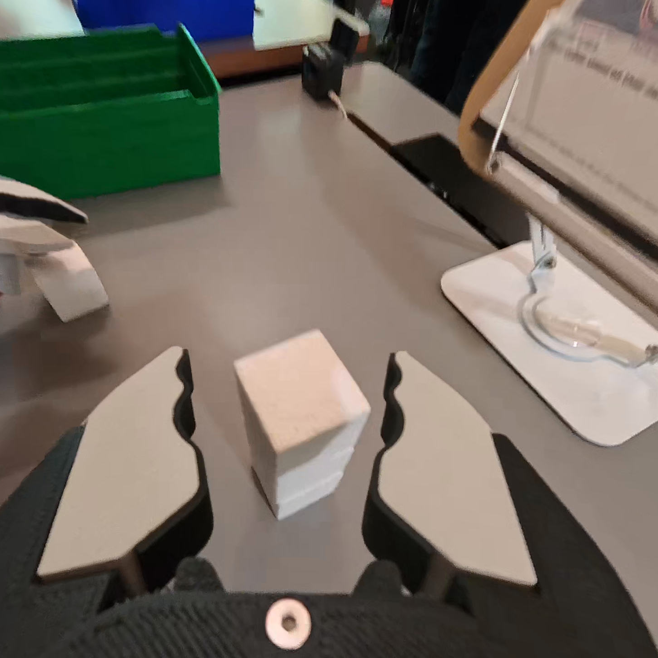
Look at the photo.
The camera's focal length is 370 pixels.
<question>What is the direct line distance between the spot at (156, 306) and the spot at (108, 182), in meters? No need to be exact.</question>
<answer>Around 0.21 meters</answer>
<question>Find the distance between the spot at (169, 65) and the spot at (47, 366). Give it in meters. No need to be exact.</question>
<answer>Around 0.49 meters</answer>
<question>From where the camera sits, does the spot at (156, 306) lie nearer than the spot at (47, 366)?</question>
<answer>No</answer>
<question>I want to know how far the spot at (169, 65) is from the camera. Give it in meters. No need to be exact.</question>
<answer>Around 0.57 meters</answer>
<question>From the spot at (32, 92), how far is the spot at (450, 259), in meters? No need to be exact.</question>
<answer>Around 0.61 meters</answer>
<question>Is it the spot at (480, 183) or the spot at (450, 259) that's closer to the camera?</question>
<answer>The spot at (450, 259)</answer>
